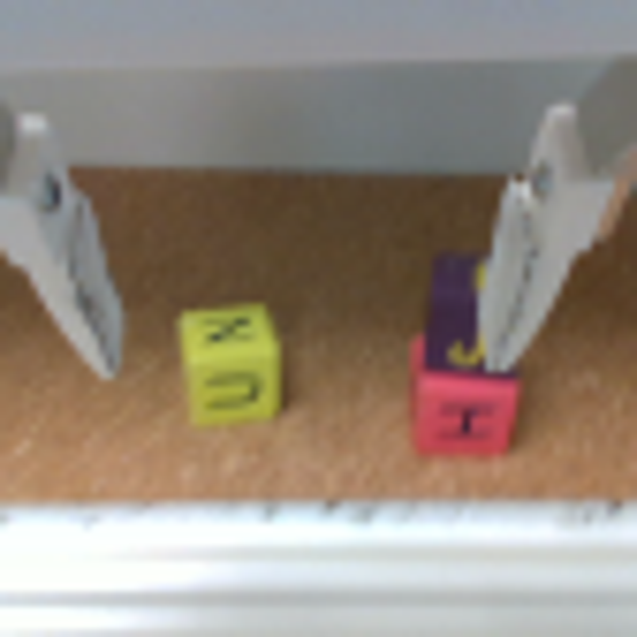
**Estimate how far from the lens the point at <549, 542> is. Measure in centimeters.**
Roughly 29.0 centimeters from the viewpoint.

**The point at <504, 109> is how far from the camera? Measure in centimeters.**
The camera is 52.5 centimeters from the point at <504, 109>.

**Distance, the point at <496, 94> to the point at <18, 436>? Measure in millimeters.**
Around 364 millimeters, point to point.

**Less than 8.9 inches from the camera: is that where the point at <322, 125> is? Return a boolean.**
False

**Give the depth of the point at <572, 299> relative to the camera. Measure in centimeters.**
The depth is 40.0 centimeters.

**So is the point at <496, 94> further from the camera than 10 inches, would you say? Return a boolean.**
True

